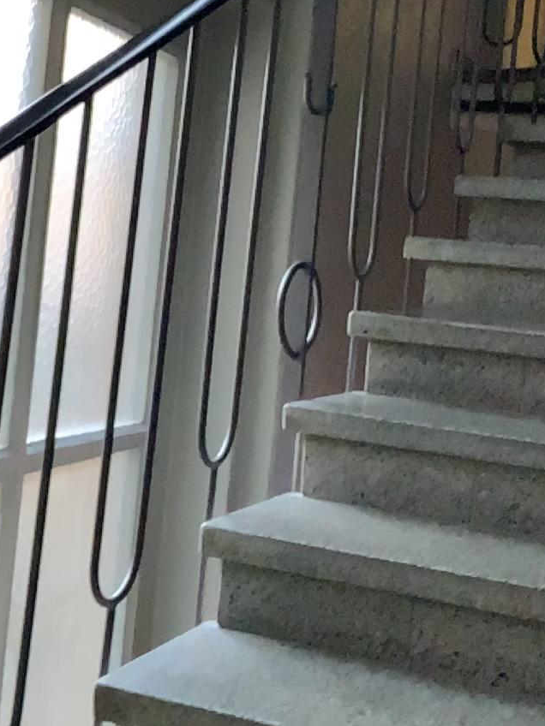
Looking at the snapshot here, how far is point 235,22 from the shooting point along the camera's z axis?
211 centimetres

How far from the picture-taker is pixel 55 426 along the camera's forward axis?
183 cm

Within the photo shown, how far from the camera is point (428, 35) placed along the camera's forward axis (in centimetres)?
309

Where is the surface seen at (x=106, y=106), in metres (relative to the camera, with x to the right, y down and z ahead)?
(-0.23, -0.36, 1.89)

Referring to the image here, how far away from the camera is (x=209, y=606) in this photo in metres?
2.55

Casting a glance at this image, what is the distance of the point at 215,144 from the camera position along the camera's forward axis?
7.05 feet

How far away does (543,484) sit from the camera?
2.32m

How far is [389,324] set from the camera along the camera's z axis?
2.74 metres

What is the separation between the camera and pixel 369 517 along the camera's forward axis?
229 cm

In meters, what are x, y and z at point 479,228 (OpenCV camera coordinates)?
(0.48, -0.31, 3.18)

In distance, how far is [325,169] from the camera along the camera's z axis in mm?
2678
